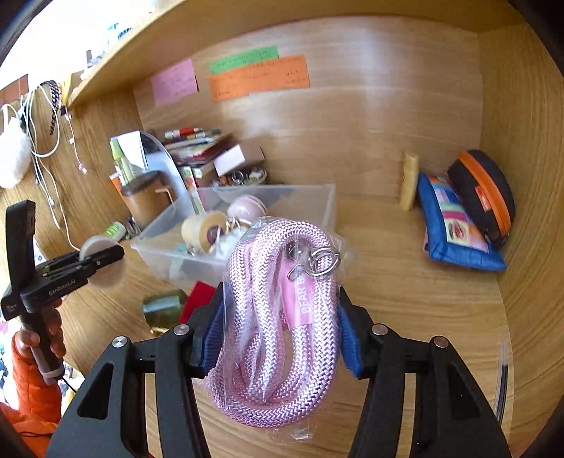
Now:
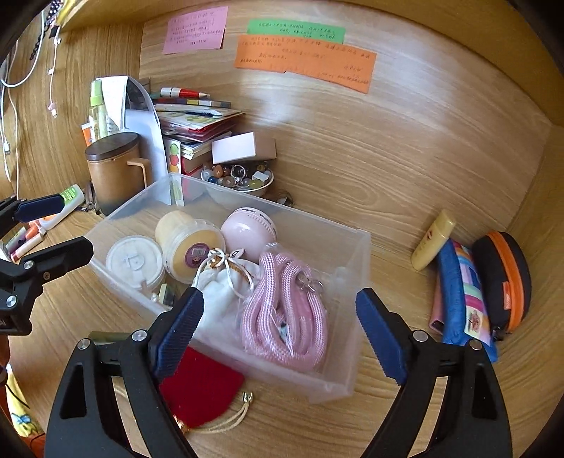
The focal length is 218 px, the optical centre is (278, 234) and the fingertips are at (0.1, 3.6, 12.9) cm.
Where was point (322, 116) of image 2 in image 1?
[286, 116]
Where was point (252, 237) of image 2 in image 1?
[249, 214]
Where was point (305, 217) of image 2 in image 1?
[283, 189]
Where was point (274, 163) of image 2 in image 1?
[265, 164]
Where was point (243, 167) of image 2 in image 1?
[241, 172]
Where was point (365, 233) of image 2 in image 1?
[331, 186]
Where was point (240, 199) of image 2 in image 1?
[239, 193]
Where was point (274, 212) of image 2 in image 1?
[262, 192]
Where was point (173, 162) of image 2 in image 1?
[189, 183]
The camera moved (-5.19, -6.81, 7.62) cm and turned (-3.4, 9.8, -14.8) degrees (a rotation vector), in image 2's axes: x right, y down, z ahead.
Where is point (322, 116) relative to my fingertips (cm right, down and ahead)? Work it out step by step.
Match in image 1: (286, 116)
Lens distortion: noticeable, but triangulation still works here
Without the rotation = (286, 116) rotated by (3.4, -9.8, 14.8) degrees = (281, 101)
Parallax in x = 281 - 322 = -41 px
Pixels from centre = 281 - 278 = 3 px
Depth = (focal length * move right - pixels from centre * move ahead) / parallax = (218 * (-5.19) - 3 * 7.62) / (-41) = (-1131.42 - 22.86) / (-41) = -1154.28 / (-41) = 28.2 cm
Right of the camera ~ 6.4 cm
Down from the camera ~ -17.2 cm
From the fingertips = (right, down, depth) - fingertips = (6.4, -17.2, 28.2) - (0.1, 3.6, 12.9) = (6.3, -20.8, 15.3) cm
Would the fingertips close on that exact spot? no
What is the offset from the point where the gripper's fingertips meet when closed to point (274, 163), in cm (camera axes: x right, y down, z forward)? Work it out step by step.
Match in image 1: (265, 164)
Lens distortion: small
Without the rotation = (265, 164) rotated by (3.4, -9.8, 14.8) degrees = (248, 142)
Parallax in x = 248 - 274 = -26 px
Pixels from centre = 248 - 278 = -30 px
Depth = (focal length * move right - pixels from centre * move ahead) / parallax = (218 * (-5.19) - (-30) * 7.62) / (-26) = (-1131.42 - (-228.6)) / (-26) = -902.82 / (-26) = 34.7 cm
Right of the camera ~ -0.6 cm
Down from the camera ~ -11.6 cm
From the fingertips = (right, down, depth) - fingertips = (-0.6, -11.6, 34.7) - (0.1, 3.6, 12.9) = (-0.7, -15.2, 21.8) cm
Would the fingertips close on that exact spot? no
